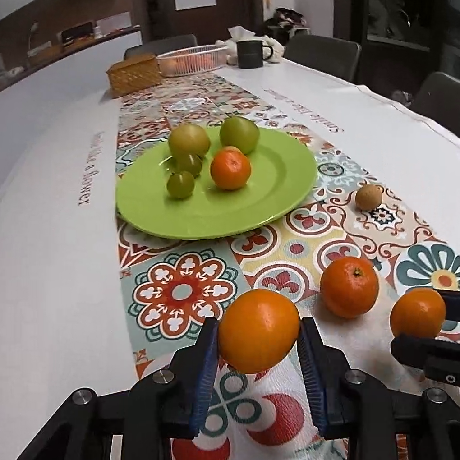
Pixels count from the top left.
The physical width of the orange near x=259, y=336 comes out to 32 mm.
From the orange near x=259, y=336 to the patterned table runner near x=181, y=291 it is 121 mm.
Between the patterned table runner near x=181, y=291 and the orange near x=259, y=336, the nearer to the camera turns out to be the orange.
